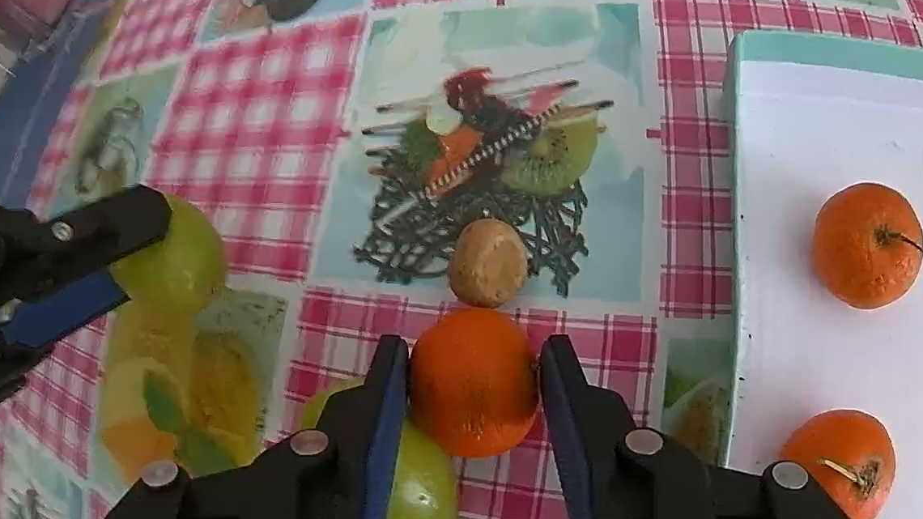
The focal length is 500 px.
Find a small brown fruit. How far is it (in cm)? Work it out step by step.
Position in the image: (487, 270)
Edge pixels: (454, 253), (525, 274)
Size in the image = sqrt((525 - 454)^2 + (274 - 253)^2) = 74 px
True size: about 2.1 cm
Distance from the camera = focal length * true size / size in the image = 500 * 2.1 / 74 = 14.2 cm
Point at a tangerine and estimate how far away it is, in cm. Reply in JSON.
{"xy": [846, 453], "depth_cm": 8.5}
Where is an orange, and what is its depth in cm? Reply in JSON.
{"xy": [473, 387], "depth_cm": 10.8}
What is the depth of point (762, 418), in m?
0.118
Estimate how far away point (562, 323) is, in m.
0.148
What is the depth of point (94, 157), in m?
0.252
